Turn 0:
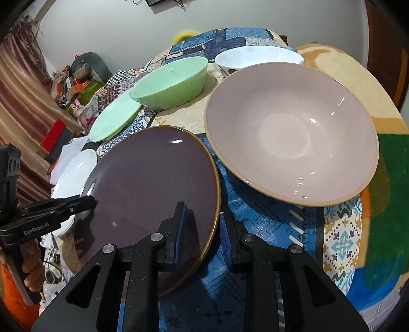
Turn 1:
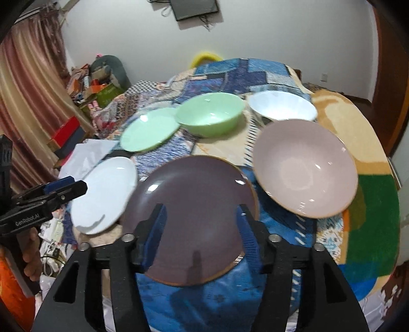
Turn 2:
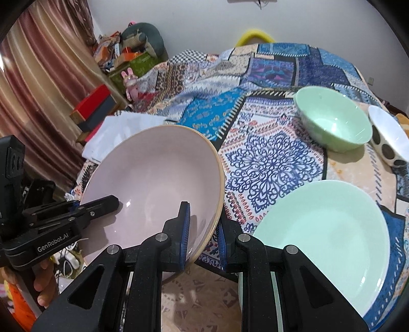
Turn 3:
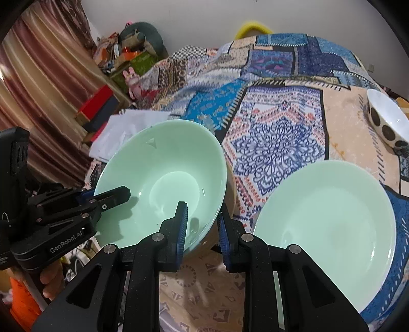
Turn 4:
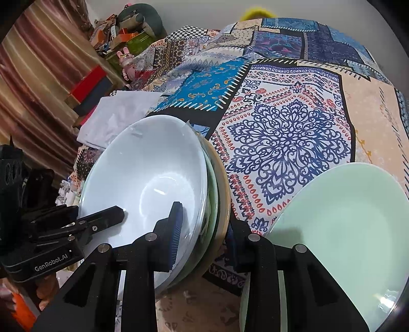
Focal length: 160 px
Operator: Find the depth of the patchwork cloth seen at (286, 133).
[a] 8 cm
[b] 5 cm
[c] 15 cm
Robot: c
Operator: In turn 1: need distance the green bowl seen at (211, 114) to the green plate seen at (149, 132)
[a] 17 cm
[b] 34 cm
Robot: a
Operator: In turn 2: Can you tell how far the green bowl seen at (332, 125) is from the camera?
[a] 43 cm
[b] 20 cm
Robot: b
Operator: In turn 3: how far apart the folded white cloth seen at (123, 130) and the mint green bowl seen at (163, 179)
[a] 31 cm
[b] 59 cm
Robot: b
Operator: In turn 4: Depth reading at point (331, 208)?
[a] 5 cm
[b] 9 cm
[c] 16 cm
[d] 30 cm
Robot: b
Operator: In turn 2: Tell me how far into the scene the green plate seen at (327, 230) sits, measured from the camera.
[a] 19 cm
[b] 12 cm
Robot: b
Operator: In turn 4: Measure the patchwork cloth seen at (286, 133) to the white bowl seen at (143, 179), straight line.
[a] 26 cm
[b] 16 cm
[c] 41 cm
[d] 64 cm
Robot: b
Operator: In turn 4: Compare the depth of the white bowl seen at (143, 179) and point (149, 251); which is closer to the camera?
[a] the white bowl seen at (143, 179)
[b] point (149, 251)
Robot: b
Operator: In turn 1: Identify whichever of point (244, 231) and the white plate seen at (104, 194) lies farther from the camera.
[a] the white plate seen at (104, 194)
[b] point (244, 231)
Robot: a
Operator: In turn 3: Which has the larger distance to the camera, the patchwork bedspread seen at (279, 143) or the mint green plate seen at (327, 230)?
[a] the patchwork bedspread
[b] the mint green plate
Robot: a
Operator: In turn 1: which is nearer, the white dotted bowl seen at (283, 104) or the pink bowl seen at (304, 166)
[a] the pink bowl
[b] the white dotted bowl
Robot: a
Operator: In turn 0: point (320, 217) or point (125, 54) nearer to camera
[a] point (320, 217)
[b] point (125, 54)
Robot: a
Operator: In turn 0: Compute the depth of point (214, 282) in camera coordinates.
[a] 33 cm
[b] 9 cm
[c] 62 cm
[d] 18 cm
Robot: b
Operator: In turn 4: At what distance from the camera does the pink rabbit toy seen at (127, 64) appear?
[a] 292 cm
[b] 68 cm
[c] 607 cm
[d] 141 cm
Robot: b
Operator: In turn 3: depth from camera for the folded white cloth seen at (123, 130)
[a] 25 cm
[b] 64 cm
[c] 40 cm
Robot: b
